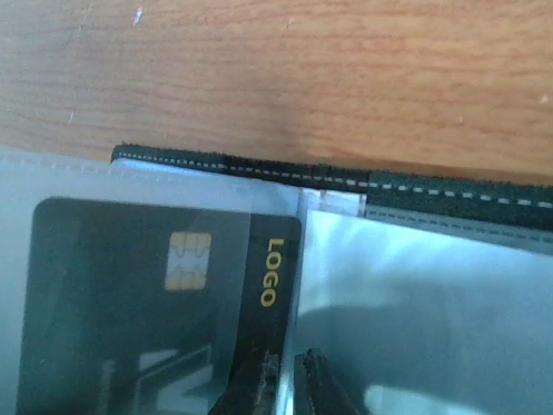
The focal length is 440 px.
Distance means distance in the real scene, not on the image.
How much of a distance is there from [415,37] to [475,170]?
30 mm

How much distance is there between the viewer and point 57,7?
0.194 m

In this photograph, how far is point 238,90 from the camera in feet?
0.388

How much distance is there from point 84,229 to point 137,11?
11.3cm

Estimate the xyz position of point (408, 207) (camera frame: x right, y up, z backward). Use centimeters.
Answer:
(2.5, 0.0, -8.3)

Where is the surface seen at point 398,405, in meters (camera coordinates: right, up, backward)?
(0.024, -0.038, -0.082)

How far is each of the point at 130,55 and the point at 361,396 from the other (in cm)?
13.2

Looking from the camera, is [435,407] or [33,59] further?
[33,59]

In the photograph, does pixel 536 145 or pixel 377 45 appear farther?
pixel 377 45

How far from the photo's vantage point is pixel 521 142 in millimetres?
74

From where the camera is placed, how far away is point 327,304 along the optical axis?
93mm

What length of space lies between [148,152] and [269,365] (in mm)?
83

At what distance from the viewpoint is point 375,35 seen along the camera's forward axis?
92mm

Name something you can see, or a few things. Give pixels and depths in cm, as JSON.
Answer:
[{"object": "dark grey credit card", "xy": [107, 322], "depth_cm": 7.1}]

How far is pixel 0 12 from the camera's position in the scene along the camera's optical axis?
23.9 centimetres

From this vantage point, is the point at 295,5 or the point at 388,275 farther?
the point at 295,5

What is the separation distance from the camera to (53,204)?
6.3cm

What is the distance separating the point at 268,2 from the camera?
0.370 ft
